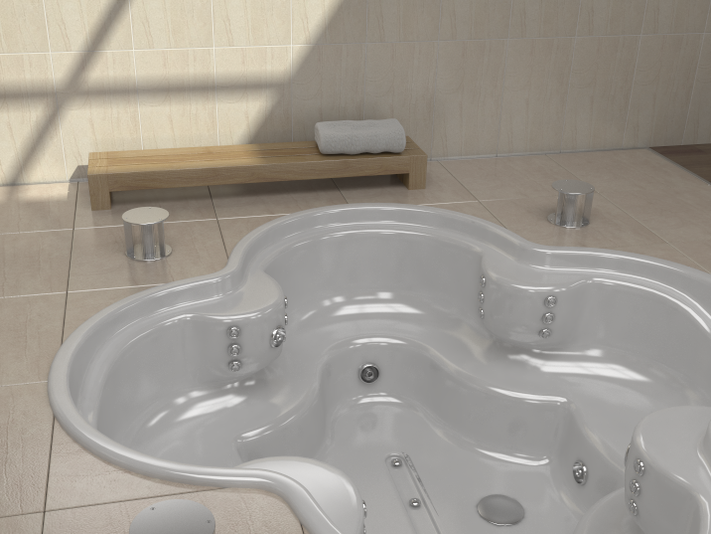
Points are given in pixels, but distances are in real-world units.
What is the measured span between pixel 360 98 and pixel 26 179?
4.51 feet

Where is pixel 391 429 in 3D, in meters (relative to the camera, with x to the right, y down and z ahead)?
(0.13, 0.58, 3.12)

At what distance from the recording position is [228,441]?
2.62 m

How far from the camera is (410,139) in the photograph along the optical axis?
3.63 metres

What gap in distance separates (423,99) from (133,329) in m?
1.74

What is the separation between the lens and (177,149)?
3442 mm

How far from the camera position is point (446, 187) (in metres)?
3.53

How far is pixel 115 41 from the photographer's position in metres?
3.33

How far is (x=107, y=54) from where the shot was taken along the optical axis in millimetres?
3337

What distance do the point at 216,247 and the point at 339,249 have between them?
0.50m

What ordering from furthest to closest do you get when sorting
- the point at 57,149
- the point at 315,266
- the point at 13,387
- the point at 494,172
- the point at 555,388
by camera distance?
the point at 494,172, the point at 57,149, the point at 315,266, the point at 555,388, the point at 13,387

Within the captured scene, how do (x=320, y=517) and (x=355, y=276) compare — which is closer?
(x=320, y=517)

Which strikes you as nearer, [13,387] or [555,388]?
[13,387]

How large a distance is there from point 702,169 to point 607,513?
1.96m

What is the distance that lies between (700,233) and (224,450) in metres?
1.83

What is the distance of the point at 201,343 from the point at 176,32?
4.41 feet

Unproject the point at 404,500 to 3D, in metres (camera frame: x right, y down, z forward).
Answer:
(0.16, 0.75, 2.79)

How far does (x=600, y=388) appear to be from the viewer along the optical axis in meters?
2.94

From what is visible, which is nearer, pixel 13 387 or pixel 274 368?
pixel 13 387

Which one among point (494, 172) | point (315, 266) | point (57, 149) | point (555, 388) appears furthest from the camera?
point (494, 172)

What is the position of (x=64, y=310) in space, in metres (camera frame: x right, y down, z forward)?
(-0.84, 0.13, 2.52)

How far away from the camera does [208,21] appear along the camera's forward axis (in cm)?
338

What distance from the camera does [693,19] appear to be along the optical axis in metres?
3.86
